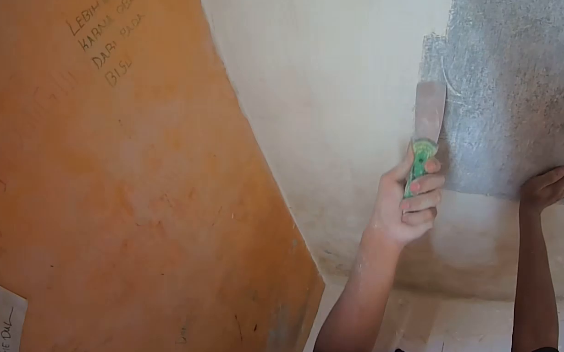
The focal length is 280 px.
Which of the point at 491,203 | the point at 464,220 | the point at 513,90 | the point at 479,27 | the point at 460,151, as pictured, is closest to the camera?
the point at 479,27

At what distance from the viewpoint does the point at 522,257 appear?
1.130 ft

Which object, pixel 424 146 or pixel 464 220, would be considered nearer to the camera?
pixel 424 146

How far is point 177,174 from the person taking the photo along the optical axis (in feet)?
1.29

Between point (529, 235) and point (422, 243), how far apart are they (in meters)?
0.40

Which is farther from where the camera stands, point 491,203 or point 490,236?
point 490,236

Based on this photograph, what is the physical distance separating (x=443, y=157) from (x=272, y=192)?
0.41 m

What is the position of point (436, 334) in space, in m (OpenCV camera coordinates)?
(0.791, 0.905, 1.195)

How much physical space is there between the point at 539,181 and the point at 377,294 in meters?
0.34

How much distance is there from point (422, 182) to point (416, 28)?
0.18m

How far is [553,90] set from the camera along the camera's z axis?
0.22 meters

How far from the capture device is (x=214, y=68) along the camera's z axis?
1.348ft

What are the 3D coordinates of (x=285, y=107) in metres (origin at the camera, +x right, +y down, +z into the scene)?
(0.005, -0.113, 0.461)

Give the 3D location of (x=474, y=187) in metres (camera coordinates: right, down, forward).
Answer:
(0.355, 0.029, 0.439)

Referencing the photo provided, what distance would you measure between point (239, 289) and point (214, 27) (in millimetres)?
542

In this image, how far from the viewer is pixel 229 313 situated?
588 millimetres

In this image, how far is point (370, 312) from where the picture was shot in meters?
0.35

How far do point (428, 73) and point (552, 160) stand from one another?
277mm

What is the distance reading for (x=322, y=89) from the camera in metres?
0.40

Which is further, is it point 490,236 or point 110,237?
point 490,236

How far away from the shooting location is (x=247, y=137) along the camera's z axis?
0.55 meters

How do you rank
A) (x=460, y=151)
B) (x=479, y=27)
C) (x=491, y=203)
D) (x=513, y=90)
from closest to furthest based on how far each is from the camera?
(x=479, y=27)
(x=513, y=90)
(x=460, y=151)
(x=491, y=203)

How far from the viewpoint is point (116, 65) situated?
260 millimetres
